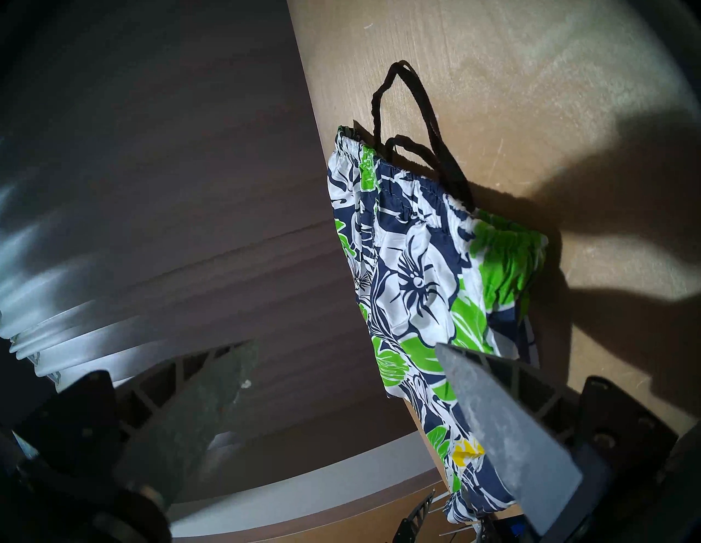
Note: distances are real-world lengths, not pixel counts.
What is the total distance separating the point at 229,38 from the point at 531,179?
1022 mm

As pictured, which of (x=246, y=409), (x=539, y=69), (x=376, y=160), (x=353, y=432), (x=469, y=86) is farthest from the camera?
(x=353, y=432)

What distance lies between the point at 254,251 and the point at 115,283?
657mm

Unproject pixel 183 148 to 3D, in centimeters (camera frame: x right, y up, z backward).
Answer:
(-57.7, 42.9, -87.1)

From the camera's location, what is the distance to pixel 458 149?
143mm

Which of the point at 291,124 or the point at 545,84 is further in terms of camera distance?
the point at 291,124

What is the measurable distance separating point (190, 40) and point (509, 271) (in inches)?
42.10

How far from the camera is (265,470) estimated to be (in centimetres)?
200.7

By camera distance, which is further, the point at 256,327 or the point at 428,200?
the point at 256,327

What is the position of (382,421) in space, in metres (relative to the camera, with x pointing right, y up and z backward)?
(0.301, -1.273, -2.148)

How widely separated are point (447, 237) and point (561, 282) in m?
0.067

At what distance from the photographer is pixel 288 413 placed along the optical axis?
2.037 metres

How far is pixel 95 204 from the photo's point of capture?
2.843ft

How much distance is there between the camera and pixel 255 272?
124.1 cm

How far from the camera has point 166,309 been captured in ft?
4.011

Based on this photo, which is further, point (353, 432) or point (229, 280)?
point (353, 432)

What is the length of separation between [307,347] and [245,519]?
3.225ft

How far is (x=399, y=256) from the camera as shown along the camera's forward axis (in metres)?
0.238

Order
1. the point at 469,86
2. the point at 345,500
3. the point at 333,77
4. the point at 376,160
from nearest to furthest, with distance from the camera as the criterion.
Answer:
the point at 469,86, the point at 376,160, the point at 333,77, the point at 345,500

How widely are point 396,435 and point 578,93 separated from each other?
246.8 centimetres

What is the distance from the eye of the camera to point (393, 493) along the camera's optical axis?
1309 millimetres

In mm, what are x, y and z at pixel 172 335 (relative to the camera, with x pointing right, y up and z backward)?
(-916, -346, -1320)

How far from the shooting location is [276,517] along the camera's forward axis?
3.648 feet
